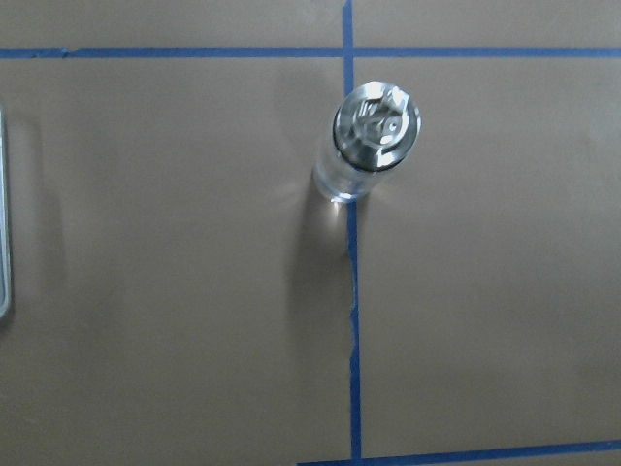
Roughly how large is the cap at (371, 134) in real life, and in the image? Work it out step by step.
Physical size ≈ 5.6 cm
Endpoints: (352, 165), (400, 89)
Size in pixels = √((400 - 352)² + (165 - 89)²) = 90 px
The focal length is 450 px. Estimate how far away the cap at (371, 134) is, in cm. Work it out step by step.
Depth = focal length · physical size / size in pixels = 450 · 5.6 / 90 = 28.0 cm
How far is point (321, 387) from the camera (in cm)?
42.9
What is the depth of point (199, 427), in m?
0.419
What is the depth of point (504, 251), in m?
0.448
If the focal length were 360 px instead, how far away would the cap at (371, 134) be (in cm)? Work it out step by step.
Depth = focal length · physical size / size in pixels = 360 · 5.6 / 90 = 22.4 cm
